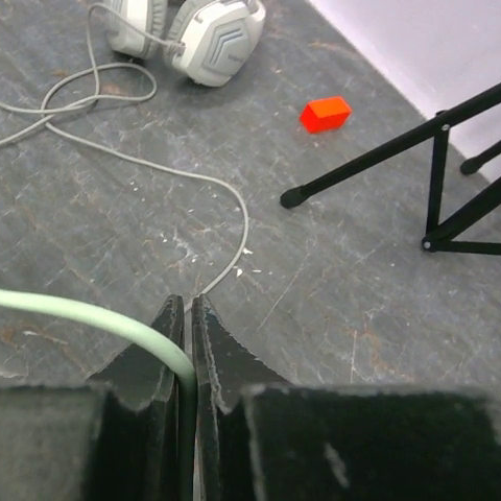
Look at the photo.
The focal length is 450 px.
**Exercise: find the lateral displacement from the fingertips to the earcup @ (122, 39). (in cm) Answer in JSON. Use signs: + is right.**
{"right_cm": -6.9}

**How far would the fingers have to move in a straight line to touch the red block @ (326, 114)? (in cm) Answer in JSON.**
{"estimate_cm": 42.6}

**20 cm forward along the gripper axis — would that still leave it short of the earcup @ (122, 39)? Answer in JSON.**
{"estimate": true}

